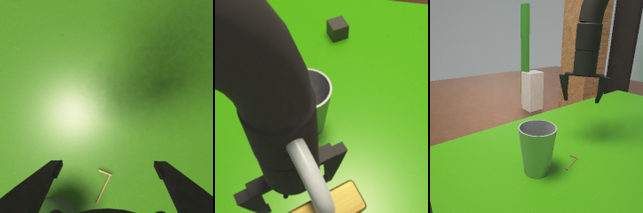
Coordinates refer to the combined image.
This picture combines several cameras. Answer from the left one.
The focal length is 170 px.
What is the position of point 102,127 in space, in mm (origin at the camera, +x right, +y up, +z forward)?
(-5, -31, 251)

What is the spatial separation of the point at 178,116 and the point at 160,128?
0.100ft

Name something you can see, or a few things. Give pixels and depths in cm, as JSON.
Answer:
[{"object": "hex key", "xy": [104, 184], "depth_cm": 26.3}]

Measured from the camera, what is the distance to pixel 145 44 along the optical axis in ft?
0.75

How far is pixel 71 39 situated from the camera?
0.23 metres

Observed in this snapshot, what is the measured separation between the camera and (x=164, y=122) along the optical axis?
247 millimetres

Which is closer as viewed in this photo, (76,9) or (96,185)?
(76,9)

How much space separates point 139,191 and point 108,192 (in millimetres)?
47

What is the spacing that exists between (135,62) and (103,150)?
0.13 metres

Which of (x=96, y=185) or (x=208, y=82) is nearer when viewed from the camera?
(x=208, y=82)

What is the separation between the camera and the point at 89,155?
0.26 m

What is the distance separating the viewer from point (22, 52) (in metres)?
0.23

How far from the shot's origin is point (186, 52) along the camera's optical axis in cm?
22.9

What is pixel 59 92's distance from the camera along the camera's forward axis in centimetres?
24.3

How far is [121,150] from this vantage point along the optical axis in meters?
0.26

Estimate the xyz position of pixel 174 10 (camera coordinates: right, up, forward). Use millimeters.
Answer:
(87, 122, 220)

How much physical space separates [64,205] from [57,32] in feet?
0.81
